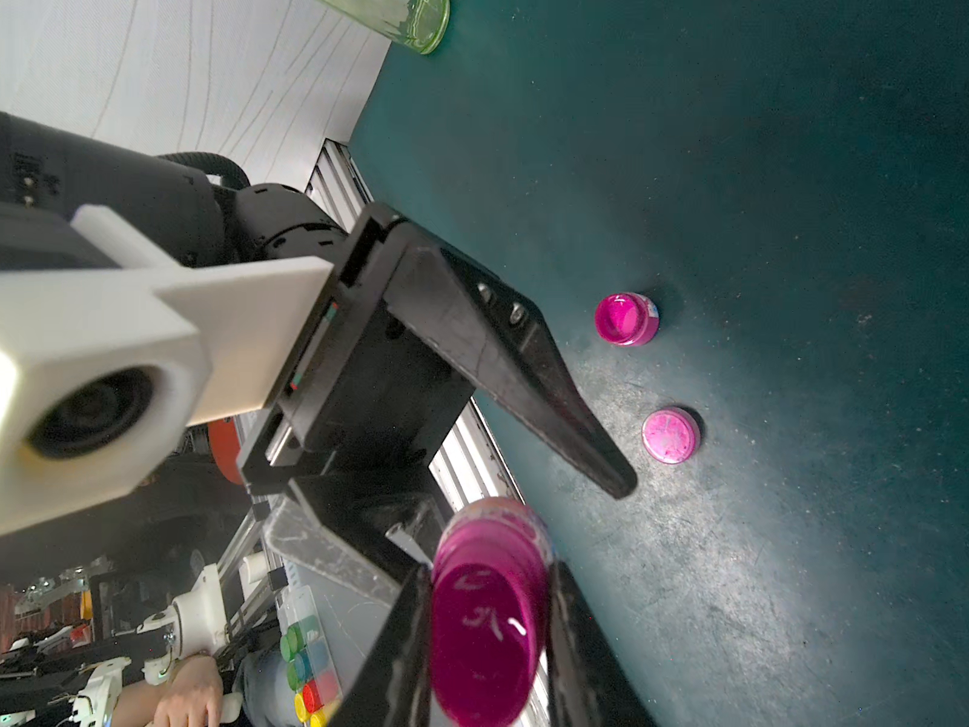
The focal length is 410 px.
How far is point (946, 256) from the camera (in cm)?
18.9
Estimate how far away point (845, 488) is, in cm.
21.2
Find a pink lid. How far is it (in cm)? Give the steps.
Location: (670, 428)
Edges: (647, 450), (694, 420)
Size in pixels = √((694 − 647)² + (450 − 420)²) = 56 px
Physical size ≈ 3.4 cm
Distance from the camera = focal length × physical size / size in pixels = 410 × 3.4 / 56 = 24.9 cm
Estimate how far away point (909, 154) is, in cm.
19.7
